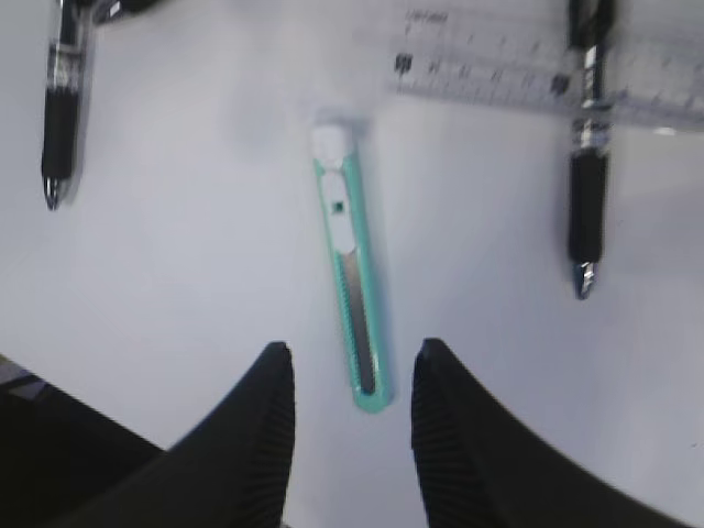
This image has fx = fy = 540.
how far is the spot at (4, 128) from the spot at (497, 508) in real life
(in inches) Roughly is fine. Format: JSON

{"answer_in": 10}

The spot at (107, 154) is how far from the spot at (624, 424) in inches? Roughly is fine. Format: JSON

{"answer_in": 9}

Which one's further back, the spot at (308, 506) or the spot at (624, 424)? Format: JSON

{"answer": "spot at (308, 506)"}

